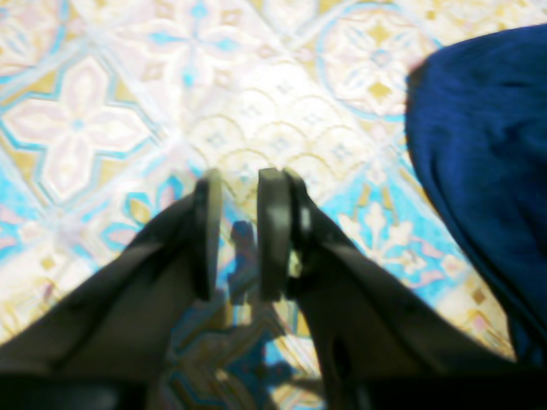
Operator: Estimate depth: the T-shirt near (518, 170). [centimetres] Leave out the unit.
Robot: 20.4
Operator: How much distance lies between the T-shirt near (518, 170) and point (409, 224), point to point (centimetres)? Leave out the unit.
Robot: 7.8
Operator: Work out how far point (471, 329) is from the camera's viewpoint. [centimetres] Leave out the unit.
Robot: 18.8
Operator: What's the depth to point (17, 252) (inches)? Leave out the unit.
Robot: 6.3
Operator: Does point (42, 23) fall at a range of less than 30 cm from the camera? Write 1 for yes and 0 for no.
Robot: 1
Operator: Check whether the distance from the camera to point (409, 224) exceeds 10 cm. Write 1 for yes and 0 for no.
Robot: 1
